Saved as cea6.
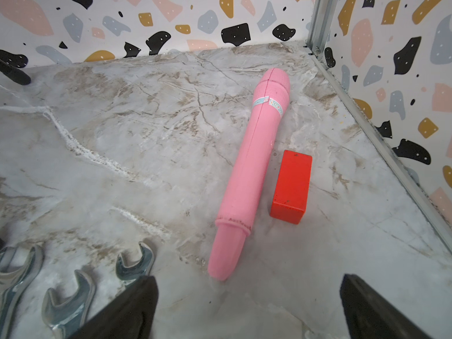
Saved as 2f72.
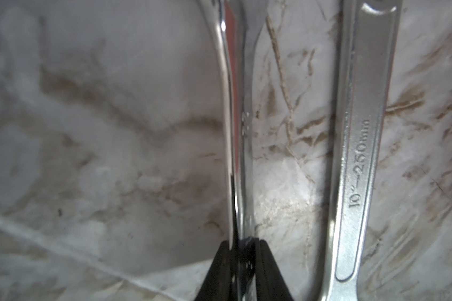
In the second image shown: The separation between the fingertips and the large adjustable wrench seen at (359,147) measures 8 cm.
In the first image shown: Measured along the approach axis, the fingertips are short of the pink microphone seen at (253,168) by 10 cm.
